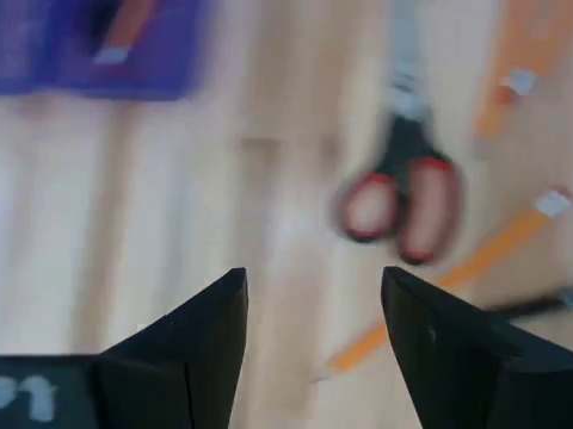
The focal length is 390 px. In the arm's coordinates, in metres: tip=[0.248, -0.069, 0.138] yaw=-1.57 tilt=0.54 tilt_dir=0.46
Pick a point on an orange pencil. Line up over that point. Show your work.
Orange pencil: pixel (552, 204)
Where the gripper would land: (358, 276)
Offset right in the image ~ 0.114 m
Offset up in the image ~ 0.043 m
Image right, in the arm's axes = (cos(yaw), sin(yaw)) = (cos(-1.57), sin(-1.57)) = (0.001, -1.000)
Image up, in the arm's axes = (-sin(yaw), cos(yaw)) = (1.000, 0.001)
Move = offset right * image right + offset up * image up = 0.114 * (0.001, -1.000) + 0.043 * (1.000, 0.001) = (0.043, -0.114) m
Target = tip + move = (0.248, -0.069) + (0.043, -0.114) = (0.291, -0.183) m
Distance to move = sqrt(0.043**2 + (-0.114)**2) = 0.122 m
Lined up already (within 0.02 m)? 0.122 >= 0.02, so no
